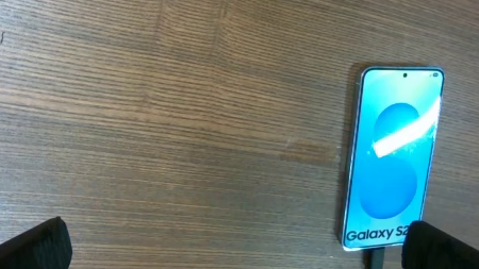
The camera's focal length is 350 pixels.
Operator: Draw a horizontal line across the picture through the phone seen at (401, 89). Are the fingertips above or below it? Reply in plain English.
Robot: The fingertips appear below the phone seen at (401, 89) in the picture.
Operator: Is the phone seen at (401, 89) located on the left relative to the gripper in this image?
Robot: no
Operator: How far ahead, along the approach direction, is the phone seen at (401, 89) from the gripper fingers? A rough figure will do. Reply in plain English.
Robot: Depth-wise, along the approach, the phone seen at (401, 89) lies in front of the fingers by 6 inches.
